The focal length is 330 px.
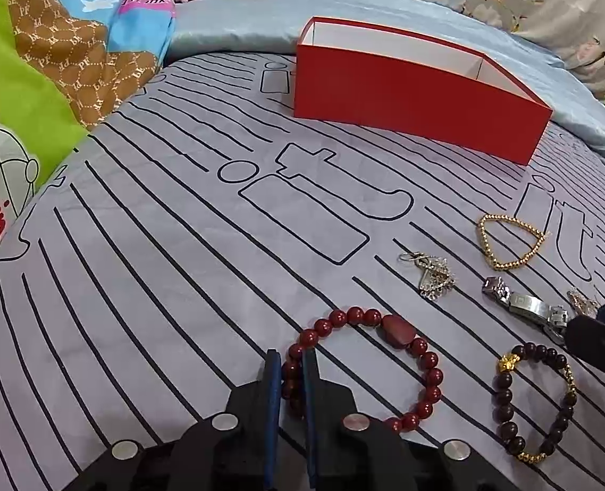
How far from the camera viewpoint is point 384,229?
0.177 m

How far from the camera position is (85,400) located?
0.101m

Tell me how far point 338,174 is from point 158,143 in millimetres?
135

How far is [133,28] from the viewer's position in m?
0.345

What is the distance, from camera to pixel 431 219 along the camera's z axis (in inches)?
7.31

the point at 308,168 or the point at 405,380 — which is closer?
the point at 405,380

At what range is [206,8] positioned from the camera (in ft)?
1.708

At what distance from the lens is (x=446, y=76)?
0.210 m

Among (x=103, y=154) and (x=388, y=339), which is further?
(x=103, y=154)

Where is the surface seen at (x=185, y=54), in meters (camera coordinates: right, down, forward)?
(-0.159, -0.272, 0.382)

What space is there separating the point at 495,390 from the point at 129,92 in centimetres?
44.1

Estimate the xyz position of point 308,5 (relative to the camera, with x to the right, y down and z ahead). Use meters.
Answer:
(0.019, -0.525, 0.573)

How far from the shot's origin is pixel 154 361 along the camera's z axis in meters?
0.118

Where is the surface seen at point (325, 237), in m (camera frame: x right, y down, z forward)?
(0.012, -0.004, 0.169)

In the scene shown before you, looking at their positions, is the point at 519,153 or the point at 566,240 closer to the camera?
the point at 566,240

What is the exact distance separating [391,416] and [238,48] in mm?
447

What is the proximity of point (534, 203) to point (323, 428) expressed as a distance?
24.3 centimetres

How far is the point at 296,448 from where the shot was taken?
0.333 feet

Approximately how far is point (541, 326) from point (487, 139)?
0.174 meters

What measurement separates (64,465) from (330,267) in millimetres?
151

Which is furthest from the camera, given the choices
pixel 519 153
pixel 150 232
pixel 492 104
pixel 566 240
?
pixel 519 153

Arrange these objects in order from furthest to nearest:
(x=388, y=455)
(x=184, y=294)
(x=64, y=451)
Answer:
(x=184, y=294) → (x=64, y=451) → (x=388, y=455)

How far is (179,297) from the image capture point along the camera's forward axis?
0.455 ft
